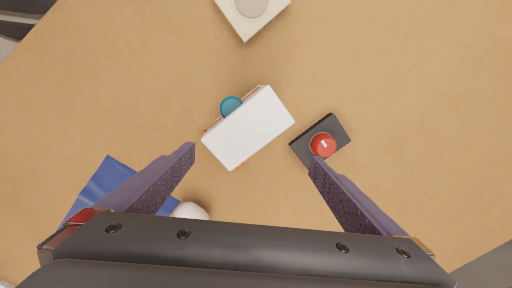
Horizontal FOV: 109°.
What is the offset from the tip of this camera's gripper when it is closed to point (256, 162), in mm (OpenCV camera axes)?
(4, 32, 279)

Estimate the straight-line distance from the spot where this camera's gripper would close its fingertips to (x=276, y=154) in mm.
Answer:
282

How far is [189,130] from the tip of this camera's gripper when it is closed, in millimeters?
294

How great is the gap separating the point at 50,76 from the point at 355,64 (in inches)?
26.48

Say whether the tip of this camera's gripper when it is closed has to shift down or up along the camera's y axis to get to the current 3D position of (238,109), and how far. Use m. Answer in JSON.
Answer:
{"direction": "up", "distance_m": 0.066}

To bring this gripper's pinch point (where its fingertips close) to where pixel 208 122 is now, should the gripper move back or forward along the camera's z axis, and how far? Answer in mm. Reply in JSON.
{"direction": "forward", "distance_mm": 240}

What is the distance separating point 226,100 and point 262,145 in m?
0.087

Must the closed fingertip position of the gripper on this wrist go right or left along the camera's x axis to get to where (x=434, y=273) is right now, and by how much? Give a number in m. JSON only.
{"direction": "right", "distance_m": 0.064}

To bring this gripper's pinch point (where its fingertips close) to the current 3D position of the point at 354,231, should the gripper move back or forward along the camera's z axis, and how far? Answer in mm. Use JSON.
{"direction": "back", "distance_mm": 89}

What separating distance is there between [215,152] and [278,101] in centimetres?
12.1

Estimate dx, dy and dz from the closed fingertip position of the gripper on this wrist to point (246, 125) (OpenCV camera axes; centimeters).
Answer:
(-1.1, -4.4, 6.5)

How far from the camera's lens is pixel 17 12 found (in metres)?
0.417

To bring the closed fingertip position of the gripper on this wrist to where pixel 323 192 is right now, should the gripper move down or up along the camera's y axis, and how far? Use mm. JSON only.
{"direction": "down", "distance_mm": 27}

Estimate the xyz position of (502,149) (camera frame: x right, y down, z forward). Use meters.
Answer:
(0.696, 0.016, 0.522)

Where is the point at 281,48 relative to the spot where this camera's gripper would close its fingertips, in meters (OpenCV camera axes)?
(0.059, -0.228, 0.201)

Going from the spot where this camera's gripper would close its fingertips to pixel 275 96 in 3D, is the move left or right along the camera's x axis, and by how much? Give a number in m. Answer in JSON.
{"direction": "right", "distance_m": 0.030}

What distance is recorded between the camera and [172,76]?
412 mm

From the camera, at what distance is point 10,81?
39.5cm

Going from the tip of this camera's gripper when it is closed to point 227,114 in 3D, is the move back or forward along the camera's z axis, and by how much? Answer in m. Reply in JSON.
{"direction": "forward", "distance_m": 0.077}

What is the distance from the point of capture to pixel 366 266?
0.063 metres
